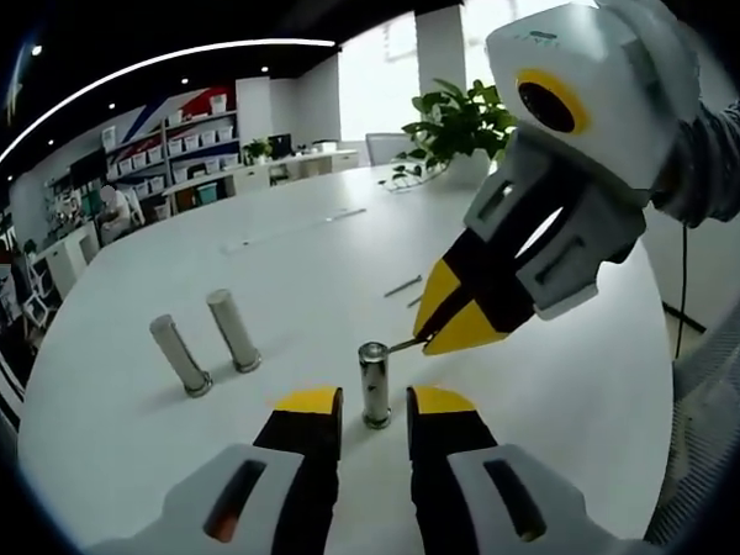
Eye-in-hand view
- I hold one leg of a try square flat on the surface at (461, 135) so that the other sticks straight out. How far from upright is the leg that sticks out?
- 73°.
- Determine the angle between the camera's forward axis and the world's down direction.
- 60°.
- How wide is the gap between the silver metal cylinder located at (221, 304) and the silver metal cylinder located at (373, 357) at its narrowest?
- 0.09 m.
